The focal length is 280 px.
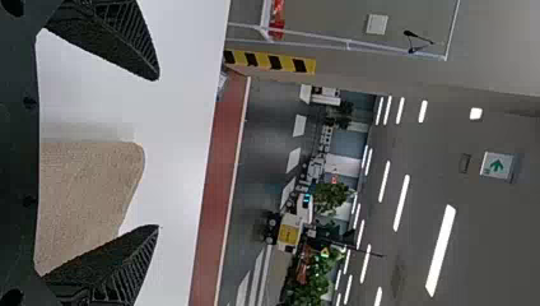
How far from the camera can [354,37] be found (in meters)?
1.906

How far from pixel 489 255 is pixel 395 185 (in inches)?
172.90

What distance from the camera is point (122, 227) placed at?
36.7 cm

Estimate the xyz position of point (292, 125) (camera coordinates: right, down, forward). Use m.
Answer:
(0.507, -0.602, 6.338)

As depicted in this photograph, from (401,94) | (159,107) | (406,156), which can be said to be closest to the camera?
(159,107)

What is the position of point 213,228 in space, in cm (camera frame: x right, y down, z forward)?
(-61.6, 83.4, 298.8)

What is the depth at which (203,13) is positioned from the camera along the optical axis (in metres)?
0.445

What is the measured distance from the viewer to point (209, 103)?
52.6 centimetres

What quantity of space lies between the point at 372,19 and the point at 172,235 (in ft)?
6.308

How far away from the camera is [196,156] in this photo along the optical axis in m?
0.519

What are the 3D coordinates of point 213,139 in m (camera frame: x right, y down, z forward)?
(-0.523, -0.113, 2.546)

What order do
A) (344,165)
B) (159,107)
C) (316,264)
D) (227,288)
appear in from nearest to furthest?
(159,107)
(227,288)
(316,264)
(344,165)

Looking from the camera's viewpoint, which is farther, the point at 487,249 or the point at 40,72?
the point at 487,249

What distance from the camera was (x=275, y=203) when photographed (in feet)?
20.128

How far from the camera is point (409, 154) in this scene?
6204 mm

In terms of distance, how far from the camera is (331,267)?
11617 millimetres

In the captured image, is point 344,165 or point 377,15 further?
point 344,165

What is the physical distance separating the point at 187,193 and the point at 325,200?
8852mm

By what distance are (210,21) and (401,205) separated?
250.25 inches

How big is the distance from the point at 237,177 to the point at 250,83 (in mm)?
1154

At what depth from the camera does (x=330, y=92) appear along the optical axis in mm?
8959

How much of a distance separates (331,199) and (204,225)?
273.74 inches

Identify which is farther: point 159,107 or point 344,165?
point 344,165
